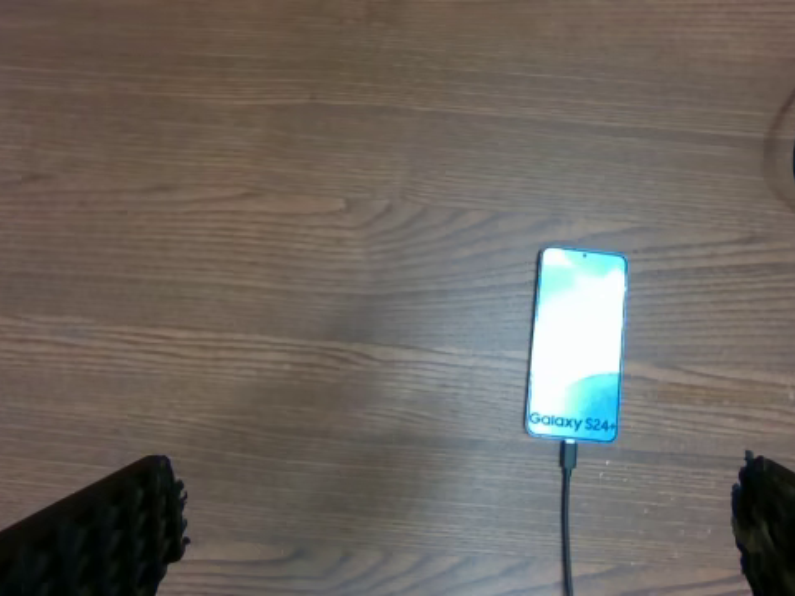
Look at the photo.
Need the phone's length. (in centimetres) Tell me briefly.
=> It comes to about 15.5 centimetres.
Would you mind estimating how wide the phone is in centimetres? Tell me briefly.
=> Roughly 7.6 centimetres.
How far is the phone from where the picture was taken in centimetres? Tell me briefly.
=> Estimated at 45.3 centimetres.
